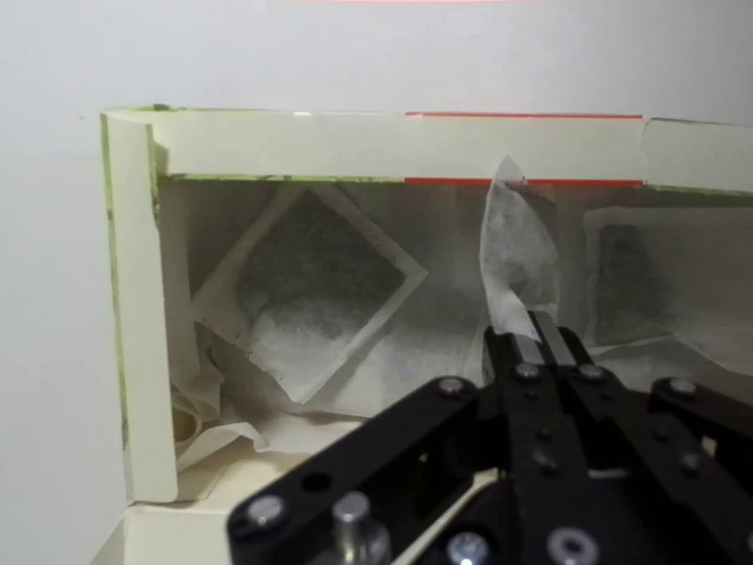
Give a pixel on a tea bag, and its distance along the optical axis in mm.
(x=521, y=251), 174 mm
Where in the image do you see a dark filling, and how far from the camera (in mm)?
(x=323, y=271), 222 mm
